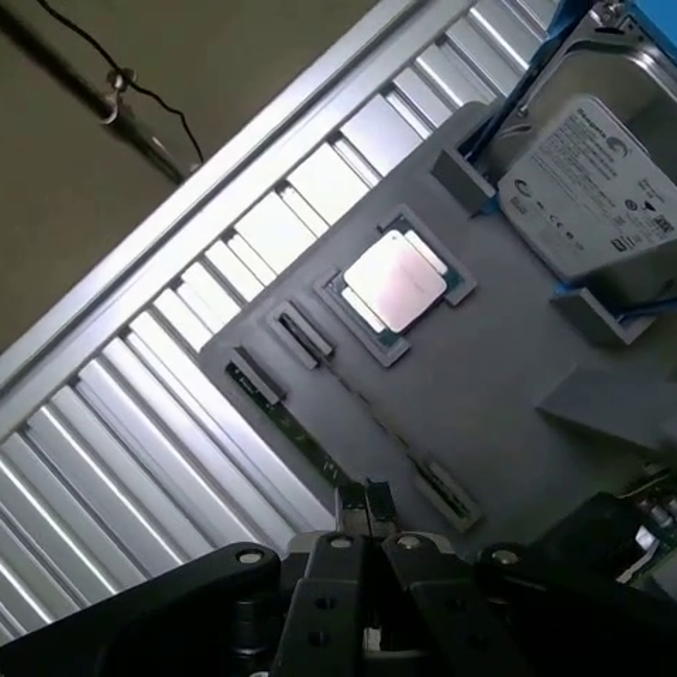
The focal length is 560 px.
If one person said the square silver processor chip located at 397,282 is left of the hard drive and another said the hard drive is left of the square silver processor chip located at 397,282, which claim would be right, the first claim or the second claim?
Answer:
The first claim
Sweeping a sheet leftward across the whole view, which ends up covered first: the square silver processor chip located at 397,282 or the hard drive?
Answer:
The hard drive
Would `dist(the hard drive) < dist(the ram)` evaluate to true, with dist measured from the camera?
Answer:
Yes
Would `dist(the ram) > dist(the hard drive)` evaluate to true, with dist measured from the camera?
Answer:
Yes
